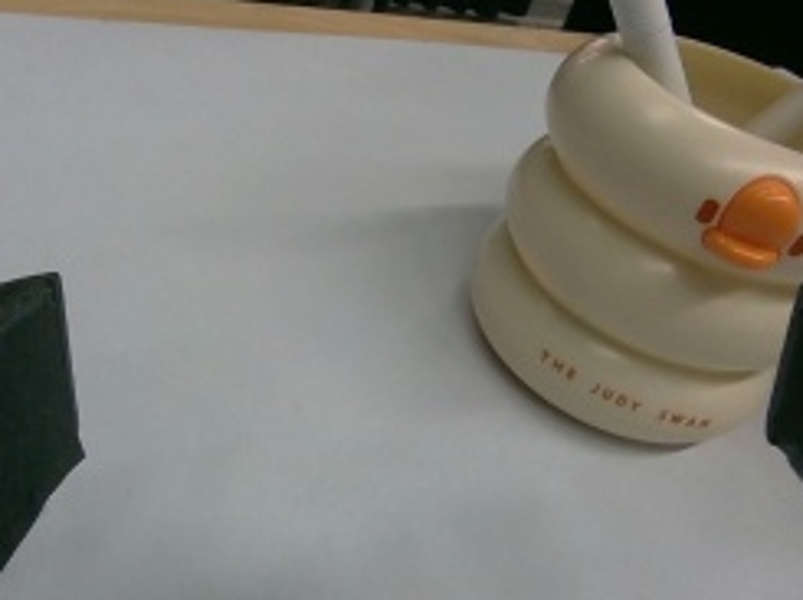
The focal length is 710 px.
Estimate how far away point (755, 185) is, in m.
0.163
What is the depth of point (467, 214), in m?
0.305
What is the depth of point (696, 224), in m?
0.170
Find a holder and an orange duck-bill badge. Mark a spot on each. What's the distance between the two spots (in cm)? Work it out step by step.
Holder: pixel (673, 260), depth: about 18.2 cm
Orange duck-bill badge: pixel (752, 221), depth: about 16.3 cm
Offset in the image plane: about 1.3 cm
Depth offset = 18.2 - 16.3 = 1.9 cm
Straight-line distance = sqrt(offset in the image plane^2 + depth offset^2) = sqrt(1.3^2 + 1.9^2) = 2.3 cm
